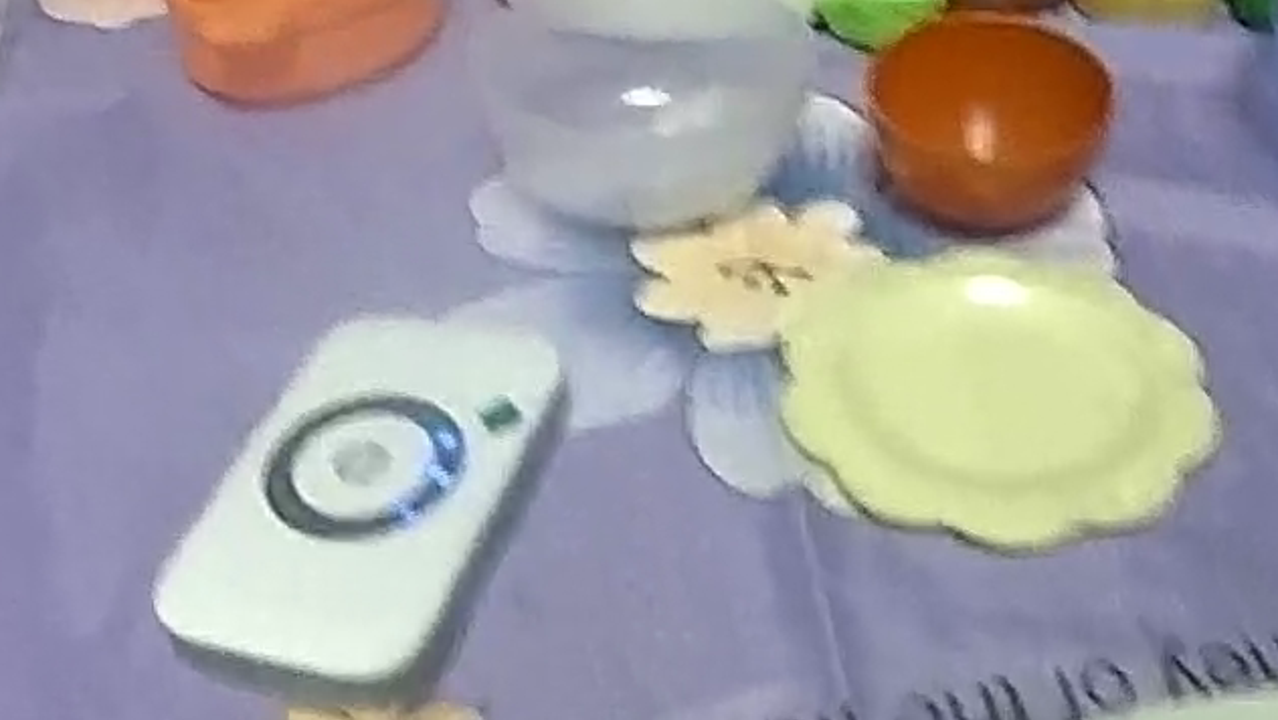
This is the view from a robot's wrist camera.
If you cut the picture in two and binned the half with the part of the red-brown bowl at 987,122, which half, right or left, did you bin?
a. left b. right
Answer: b. right
Which half of the photo should I crop off to keep the part of the red-brown bowl at 987,122, left or right?
a. right b. left
Answer: b. left
